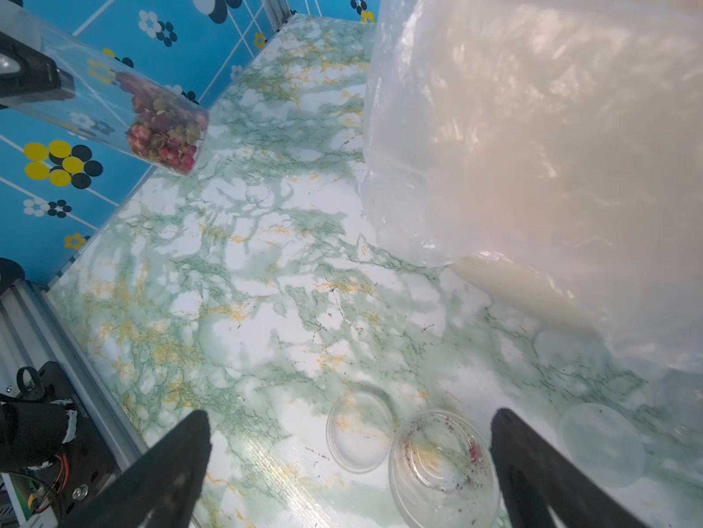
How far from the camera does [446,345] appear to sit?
0.312 metres

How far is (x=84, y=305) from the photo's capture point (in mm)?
440

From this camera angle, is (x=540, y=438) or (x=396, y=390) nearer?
(x=540, y=438)

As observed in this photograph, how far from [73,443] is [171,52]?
0.606 m

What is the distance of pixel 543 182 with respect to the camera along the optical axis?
103mm

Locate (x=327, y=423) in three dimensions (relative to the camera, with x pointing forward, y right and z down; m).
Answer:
(0.305, -0.025, 0.152)

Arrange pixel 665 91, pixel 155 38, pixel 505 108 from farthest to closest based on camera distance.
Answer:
pixel 155 38
pixel 505 108
pixel 665 91

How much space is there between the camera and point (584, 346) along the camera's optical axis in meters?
0.287

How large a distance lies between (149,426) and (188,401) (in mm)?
54

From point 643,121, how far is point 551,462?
87mm

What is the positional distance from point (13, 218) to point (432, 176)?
686 mm

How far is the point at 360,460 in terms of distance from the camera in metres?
0.287

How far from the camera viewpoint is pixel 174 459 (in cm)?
8.1

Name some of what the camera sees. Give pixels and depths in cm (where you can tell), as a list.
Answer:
- dried flower tea (168, 133): 23.0 cm
- empty jar (442, 456): 27.6 cm
- loose lid (358, 431): 29.7 cm
- clear plastic liner (544, 138)
- held jar (119, 110): 20.9 cm

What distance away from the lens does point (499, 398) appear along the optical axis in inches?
11.19

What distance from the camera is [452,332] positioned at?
31.6cm

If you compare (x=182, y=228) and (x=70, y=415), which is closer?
(x=70, y=415)

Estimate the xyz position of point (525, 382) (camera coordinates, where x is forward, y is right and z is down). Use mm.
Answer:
(285, 164, 104)
